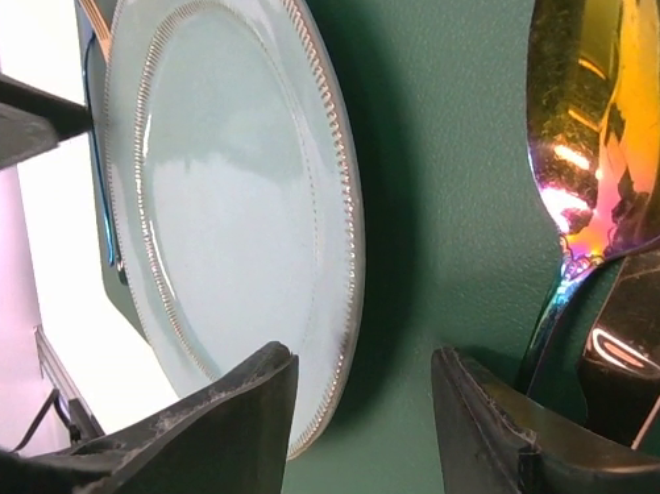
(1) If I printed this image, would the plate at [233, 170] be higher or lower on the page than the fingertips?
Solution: Higher.
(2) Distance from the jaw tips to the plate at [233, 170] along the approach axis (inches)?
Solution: Around 3.7 inches.
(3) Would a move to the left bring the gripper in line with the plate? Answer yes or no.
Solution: Yes.
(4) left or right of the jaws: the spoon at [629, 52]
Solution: Right.
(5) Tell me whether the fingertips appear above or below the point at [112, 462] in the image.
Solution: Above.
